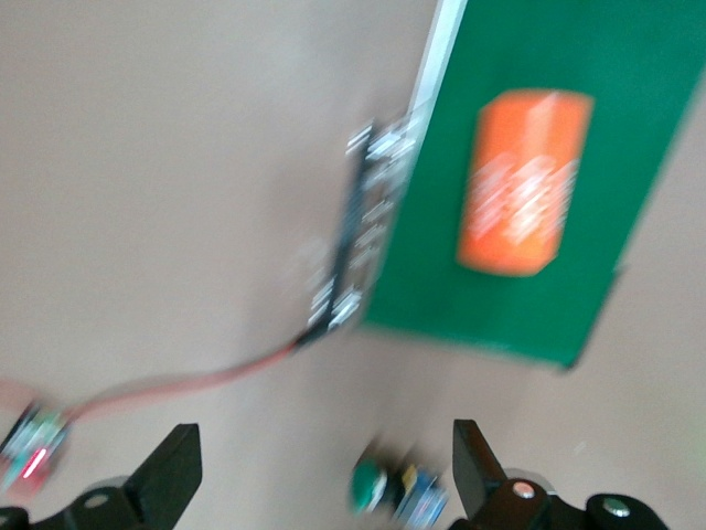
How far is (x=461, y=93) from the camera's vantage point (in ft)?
0.751

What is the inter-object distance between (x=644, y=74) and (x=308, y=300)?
0.830ft

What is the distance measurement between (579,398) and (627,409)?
0.050 metres

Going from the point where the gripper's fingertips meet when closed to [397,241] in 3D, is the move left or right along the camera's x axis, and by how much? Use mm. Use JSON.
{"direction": "right", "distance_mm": 35}

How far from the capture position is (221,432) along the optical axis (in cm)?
35.6

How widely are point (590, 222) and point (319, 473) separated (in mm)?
298

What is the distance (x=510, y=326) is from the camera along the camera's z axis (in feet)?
0.899

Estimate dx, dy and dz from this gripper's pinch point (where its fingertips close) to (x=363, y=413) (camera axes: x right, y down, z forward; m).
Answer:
(0.016, 0.060, 0.200)

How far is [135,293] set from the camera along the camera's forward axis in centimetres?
31.5

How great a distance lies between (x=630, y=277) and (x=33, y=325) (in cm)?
46.7

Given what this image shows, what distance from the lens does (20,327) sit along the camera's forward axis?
0.314m

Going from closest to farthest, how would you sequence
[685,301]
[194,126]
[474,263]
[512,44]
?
1. [512,44]
2. [474,263]
3. [194,126]
4. [685,301]

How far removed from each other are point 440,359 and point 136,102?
0.293 m

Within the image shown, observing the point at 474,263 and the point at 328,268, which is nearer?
the point at 474,263

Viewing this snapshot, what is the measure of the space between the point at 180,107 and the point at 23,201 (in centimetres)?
12.6

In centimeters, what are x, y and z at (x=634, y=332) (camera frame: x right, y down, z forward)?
(23.9, 5.4, 36.4)

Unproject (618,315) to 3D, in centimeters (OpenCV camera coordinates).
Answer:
(22.1, 3.8, 35.7)

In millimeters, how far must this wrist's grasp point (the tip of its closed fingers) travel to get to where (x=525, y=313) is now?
163

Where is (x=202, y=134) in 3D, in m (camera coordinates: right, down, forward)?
(-0.104, -0.091, 0.287)

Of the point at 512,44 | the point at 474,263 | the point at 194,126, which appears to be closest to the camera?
the point at 512,44

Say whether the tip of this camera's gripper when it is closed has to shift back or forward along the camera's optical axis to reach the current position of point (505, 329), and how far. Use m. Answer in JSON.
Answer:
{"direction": "forward", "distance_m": 0.110}

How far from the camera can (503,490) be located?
106 millimetres

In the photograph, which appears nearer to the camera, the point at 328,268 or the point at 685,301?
the point at 328,268

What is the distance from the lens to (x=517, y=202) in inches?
9.09

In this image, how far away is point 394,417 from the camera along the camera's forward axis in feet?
1.208

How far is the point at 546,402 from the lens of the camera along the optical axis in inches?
14.85
